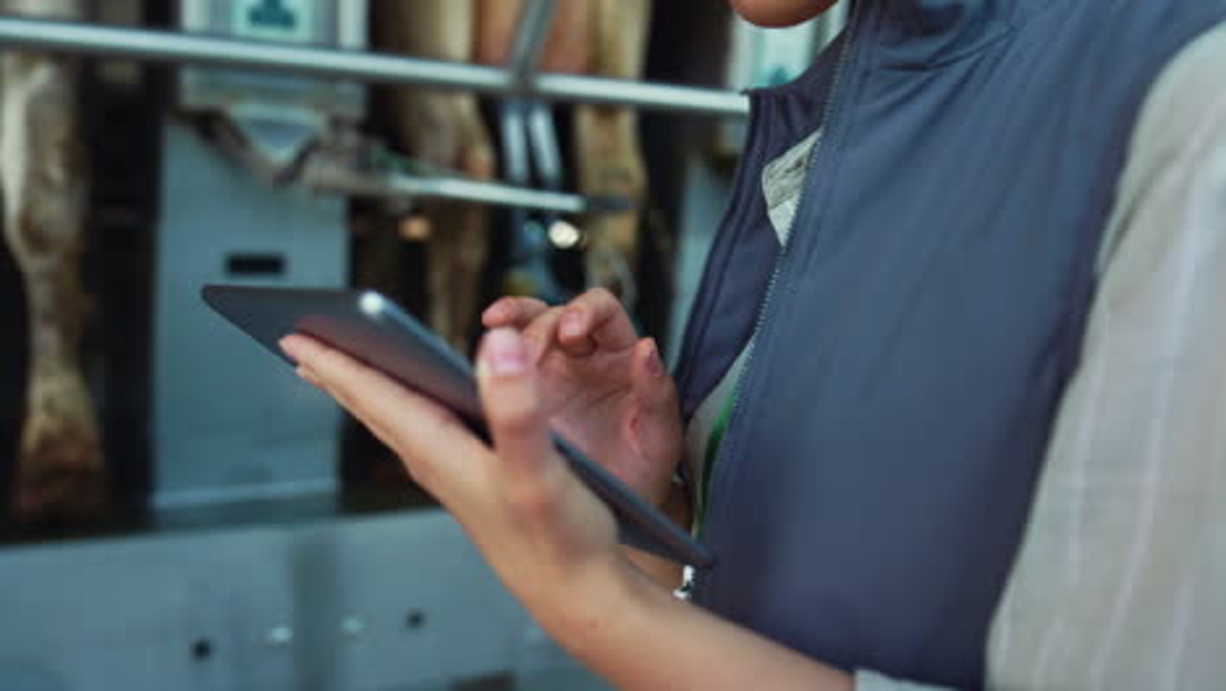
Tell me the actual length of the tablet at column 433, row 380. 0.230 m
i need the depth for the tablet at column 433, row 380 0.678 m
